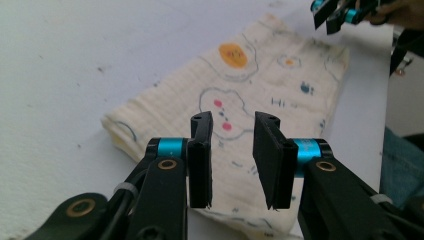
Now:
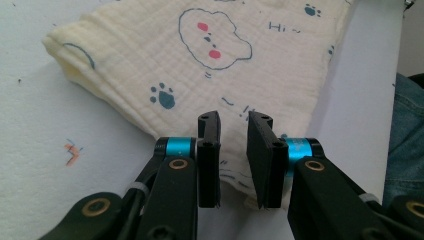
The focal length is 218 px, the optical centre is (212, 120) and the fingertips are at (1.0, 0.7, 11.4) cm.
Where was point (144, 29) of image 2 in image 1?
[173, 108]
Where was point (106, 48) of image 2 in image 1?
[144, 125]
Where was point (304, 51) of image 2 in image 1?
[300, 124]
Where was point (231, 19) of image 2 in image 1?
[240, 96]
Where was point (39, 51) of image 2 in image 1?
[94, 122]
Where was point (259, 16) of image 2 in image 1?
[263, 93]
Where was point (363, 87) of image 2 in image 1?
[353, 156]
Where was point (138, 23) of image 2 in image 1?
[169, 104]
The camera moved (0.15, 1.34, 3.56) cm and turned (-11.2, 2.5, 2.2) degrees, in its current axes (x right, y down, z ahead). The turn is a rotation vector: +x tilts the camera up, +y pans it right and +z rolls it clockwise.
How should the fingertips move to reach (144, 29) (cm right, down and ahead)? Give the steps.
Match in image 1: (173, 108)
Lens distortion: small
With the camera's turn undone = (173, 108) rotated by (11.2, -2.5, -2.2) degrees = (160, 66)
Disparity in y = 66 - 29 = 37 px
Pixels from centre = 66 - 120 = -54 px
Depth = (focal length * move down - pixels from centre * move ahead) / disparity = (218 * 1.34 - (-54) * 3.56) / 37 = (292.12 - (-192.24)) / 37 = 484.36 / 37 = 13.1 cm
Right of the camera = (x - centre x) * depth / focal length = (144 - 212) * 13.1 / 218 = -4.1 cm
Down from the camera = (y - centre y) * depth / focal length = (29 - 120) * 13.1 / 218 = -5.5 cm
From the fingertips = (right, down, depth) - fingertips = (-4.1, -5.5, 13.1) - (1.0, 0.7, 11.4) = (-5.1, -6.2, 1.7) cm
Between the fingers? no
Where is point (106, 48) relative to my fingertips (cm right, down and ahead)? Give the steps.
Match in image 1: (144, 125)
Lens distortion: small
With the camera's turn undone = (144, 125) rotated by (11.2, -2.5, -2.2) degrees = (132, 85)
Disparity in y = 85 - 48 = 37 px
Pixels from centre = 85 - 120 = -35 px
Depth = (focal length * move down - pixels from centre * move ahead) / disparity = (218 * 1.34 - (-35) * 3.56) / 37 = (292.12 - (-124.6)) / 37 = 416.72 / 37 = 11.3 cm
Right of the camera = (x - centre x) * depth / focal length = (106 - 212) * 11.3 / 218 = -5.5 cm
Down from the camera = (y - centre y) * depth / focal length = (48 - 120) * 11.3 / 218 = -3.7 cm
From the fingertips = (right, down, depth) - fingertips = (-5.5, -3.7, 11.3) - (1.0, 0.7, 11.4) = (-6.5, -4.4, -0.1) cm
Between the fingers? no
